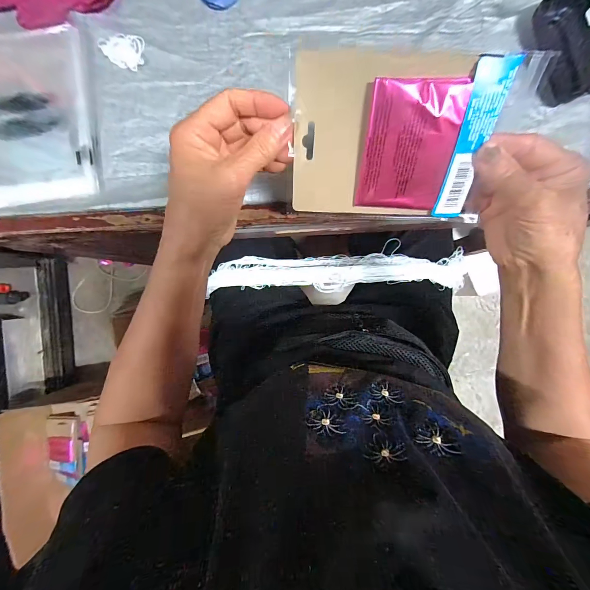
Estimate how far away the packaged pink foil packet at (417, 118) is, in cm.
23.2
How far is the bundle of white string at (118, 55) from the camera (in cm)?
33.1
